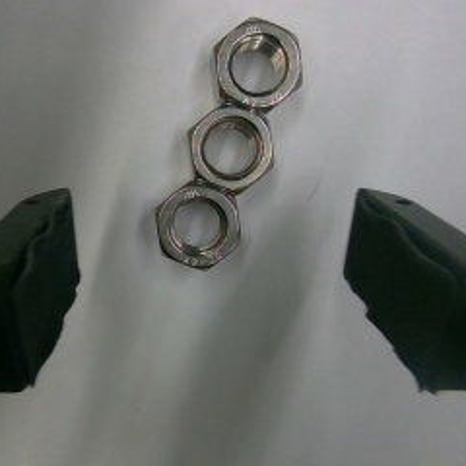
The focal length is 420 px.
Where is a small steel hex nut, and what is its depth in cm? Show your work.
Location: (263, 37)
Edges: (216, 70), (299, 60)
Size in the image = √((299 − 216)² + (70 − 60)²) = 84 px
Physical size ≈ 2.1 cm
Depth = focal length × physical size ÷ size in the image = 420 × 2.1 ÷ 84 = 10.5 cm
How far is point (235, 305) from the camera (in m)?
0.126
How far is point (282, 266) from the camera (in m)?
0.125
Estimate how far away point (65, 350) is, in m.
0.126
